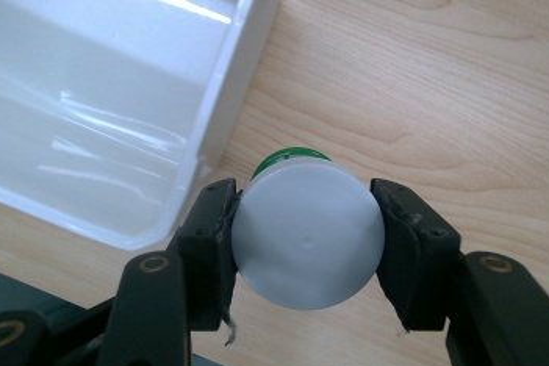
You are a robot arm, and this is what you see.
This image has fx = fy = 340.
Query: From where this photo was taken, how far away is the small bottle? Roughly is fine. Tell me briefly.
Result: 4 inches, roughly.
